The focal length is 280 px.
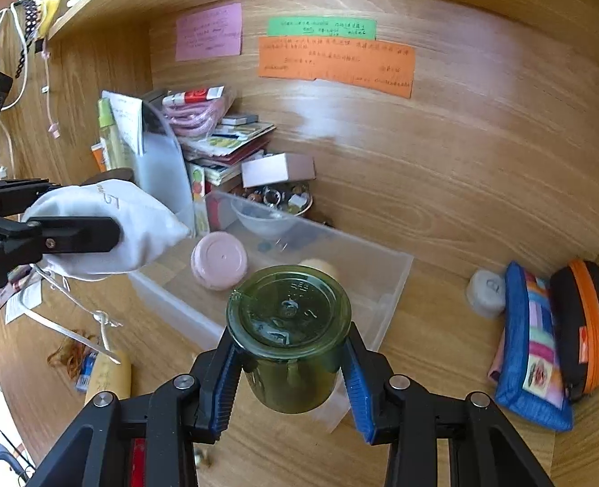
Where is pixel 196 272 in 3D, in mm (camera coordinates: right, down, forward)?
(-107, 30, 274)

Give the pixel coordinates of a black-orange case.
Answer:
(585, 327)

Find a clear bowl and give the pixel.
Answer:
(267, 221)

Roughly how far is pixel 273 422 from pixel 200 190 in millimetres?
284

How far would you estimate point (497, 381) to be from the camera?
21.4 cm

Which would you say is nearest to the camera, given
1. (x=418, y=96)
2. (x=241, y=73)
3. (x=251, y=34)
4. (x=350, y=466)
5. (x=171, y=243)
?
(x=171, y=243)

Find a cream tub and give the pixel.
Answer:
(321, 266)

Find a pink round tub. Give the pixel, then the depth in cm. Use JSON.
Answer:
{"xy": [220, 262], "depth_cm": 28.0}

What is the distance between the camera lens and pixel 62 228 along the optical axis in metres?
0.097

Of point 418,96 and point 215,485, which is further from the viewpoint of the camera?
point 418,96

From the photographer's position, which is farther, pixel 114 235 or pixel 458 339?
pixel 458 339

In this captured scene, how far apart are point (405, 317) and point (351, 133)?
232 millimetres

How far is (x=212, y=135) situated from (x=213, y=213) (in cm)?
10.5

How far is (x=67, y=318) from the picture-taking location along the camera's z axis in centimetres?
24.8

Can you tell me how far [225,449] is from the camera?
0.562 ft

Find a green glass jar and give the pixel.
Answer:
(289, 336)

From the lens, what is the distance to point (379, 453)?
17.4cm

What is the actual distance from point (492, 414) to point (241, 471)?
0.195 m

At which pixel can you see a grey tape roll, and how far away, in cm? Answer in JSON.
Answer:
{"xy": [487, 293], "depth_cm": 28.5}

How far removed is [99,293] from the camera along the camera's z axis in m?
0.286

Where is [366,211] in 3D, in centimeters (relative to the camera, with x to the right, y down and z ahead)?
(9.2, -4.5, 37.4)

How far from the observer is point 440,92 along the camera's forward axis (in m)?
0.244

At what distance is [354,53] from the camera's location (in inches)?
10.39
